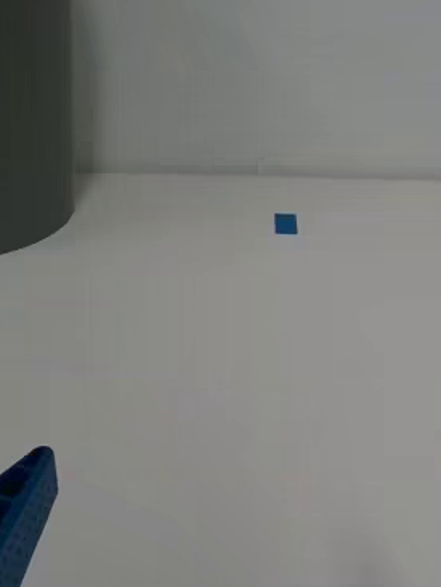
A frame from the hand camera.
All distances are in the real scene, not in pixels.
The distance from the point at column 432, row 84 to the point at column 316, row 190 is 6 inches.
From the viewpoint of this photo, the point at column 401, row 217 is 22 inches away.
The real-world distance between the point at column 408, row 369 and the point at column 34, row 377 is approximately 9 inches.
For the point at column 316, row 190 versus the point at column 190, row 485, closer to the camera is the point at column 190, row 485.
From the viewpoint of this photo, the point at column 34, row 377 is 15 inches away.
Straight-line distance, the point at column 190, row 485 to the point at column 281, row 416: 3 inches.
